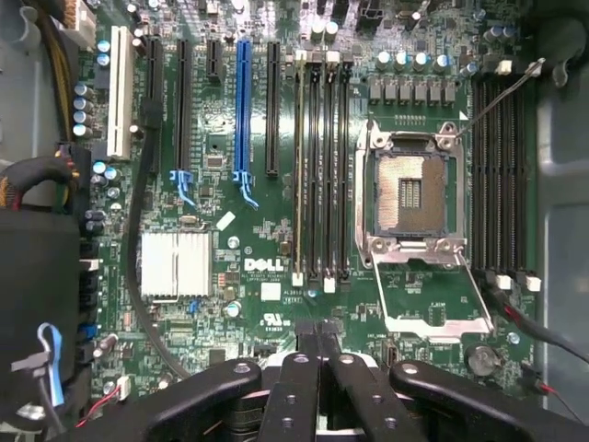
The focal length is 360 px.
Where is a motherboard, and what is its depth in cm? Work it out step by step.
Position in the image: (322, 189)
Opposite edges: (92, 198), (535, 197)
Apparent span = √((535 − 92)² + (198 − 197)²) = 443 px
Physical span ≈ 30.8 cm
Depth = focal length × physical span / apparent span = 360 × 30.8 / 443 = 25.0 cm
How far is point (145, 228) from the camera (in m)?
0.246
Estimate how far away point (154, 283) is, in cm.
23.8
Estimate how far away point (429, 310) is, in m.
0.251
